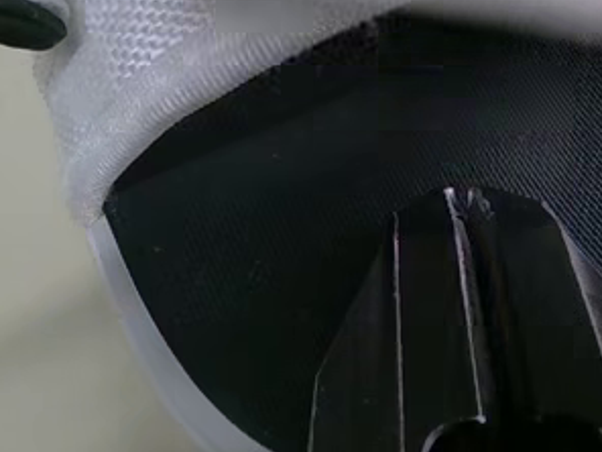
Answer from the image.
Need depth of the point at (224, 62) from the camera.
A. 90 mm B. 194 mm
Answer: A
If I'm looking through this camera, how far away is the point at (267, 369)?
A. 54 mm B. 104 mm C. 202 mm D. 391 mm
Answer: B
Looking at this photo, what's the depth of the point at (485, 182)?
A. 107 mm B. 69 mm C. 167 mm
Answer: A
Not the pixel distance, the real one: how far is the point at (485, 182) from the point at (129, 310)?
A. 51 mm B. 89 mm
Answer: A
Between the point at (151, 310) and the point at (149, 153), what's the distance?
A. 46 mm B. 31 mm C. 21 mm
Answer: C
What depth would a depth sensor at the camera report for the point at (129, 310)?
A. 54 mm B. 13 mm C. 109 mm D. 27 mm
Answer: C
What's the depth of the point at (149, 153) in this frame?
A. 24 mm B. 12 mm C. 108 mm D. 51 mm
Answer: C
